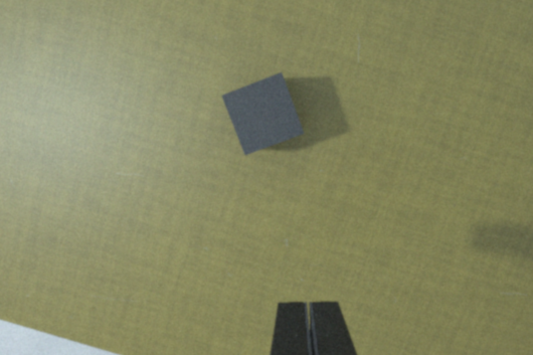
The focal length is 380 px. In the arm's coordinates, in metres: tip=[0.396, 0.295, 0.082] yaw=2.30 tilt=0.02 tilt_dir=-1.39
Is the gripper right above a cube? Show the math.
Cube: at (262, 114)
Going straight down, the gripper lands at: (302, 219)
Gap right in the picture ≈ -0.023 m
Gap up in the picture ≈ 0.076 m
Picture right, in the arm's axes = (cos(yaw), sin(yaw)) = (cos(2.30), sin(2.30)) = (-0.666, 0.746)
Picture up, in the arm's axes = (-sin(yaw), cos(yaw)) = (-0.746, -0.666)
Move = gap right × picture right + gap up × picture up = -0.023 × (-0.666, 0.746) + 0.076 × (-0.746, -0.666) = (-0.041, -0.068) m
Target = tip + move = (0.396, 0.295) + (-0.041, -0.068) = (0.355, 0.227) m
Length of the move = √((-0.041)² + (-0.068)²) = 0.079 m
Lined up (within 0.02 m)? 0.079 ≥ 0.02, so no
